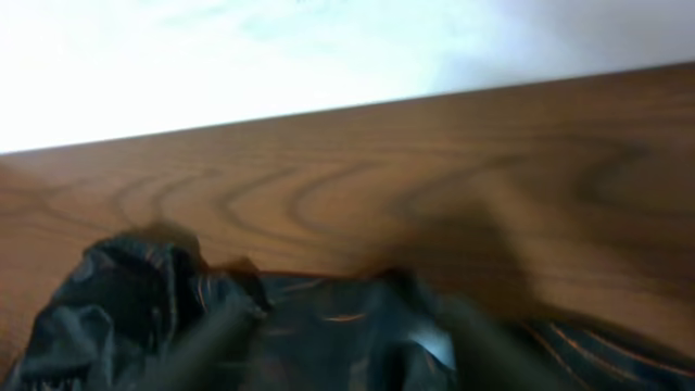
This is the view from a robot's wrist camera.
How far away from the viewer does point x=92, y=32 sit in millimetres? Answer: 310 millimetres
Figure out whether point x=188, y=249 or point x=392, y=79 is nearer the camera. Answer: point x=392, y=79
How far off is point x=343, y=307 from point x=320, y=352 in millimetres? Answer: 37 millimetres
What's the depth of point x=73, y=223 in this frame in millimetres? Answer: 502 millimetres
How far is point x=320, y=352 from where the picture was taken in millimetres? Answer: 268 millimetres
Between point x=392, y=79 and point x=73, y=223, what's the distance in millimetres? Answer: 494 millimetres
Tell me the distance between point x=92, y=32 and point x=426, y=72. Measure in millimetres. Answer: 296 millimetres
